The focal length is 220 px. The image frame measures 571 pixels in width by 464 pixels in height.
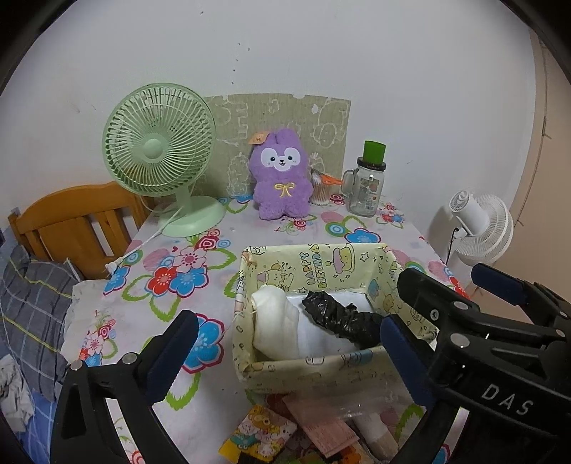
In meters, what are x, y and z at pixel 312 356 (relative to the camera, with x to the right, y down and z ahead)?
(0.030, 0.132, 0.247)

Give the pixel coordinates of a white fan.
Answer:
(481, 228)

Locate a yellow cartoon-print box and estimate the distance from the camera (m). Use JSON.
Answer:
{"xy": [311, 369], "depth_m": 0.153}

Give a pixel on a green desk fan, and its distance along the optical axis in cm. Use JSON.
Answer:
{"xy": [161, 149], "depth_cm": 28.5}

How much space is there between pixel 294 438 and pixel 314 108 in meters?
0.639

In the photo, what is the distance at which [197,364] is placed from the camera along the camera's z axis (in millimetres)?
235

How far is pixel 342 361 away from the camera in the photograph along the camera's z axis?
0.512ft

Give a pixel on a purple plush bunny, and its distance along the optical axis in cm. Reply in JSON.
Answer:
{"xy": [281, 182], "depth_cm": 46.5}

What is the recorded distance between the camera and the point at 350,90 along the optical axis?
44.5 cm

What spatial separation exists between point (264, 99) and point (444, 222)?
32.66 inches

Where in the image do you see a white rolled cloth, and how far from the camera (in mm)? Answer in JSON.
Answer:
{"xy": [275, 322], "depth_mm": 220}

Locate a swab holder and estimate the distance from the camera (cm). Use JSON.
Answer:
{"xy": [323, 190], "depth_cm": 53.8}

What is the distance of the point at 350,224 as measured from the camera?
49.8 cm

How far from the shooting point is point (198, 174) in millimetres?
371

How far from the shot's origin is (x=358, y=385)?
21.7cm

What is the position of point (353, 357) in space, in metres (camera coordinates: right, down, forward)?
(0.054, 0.088, 0.158)

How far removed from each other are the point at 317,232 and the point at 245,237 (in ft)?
0.503

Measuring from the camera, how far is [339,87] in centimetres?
43.9

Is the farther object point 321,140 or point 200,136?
point 321,140

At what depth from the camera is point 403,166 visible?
597 mm

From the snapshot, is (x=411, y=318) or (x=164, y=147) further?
(x=164, y=147)

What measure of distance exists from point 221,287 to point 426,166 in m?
0.721

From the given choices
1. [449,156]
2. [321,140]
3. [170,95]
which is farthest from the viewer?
[449,156]
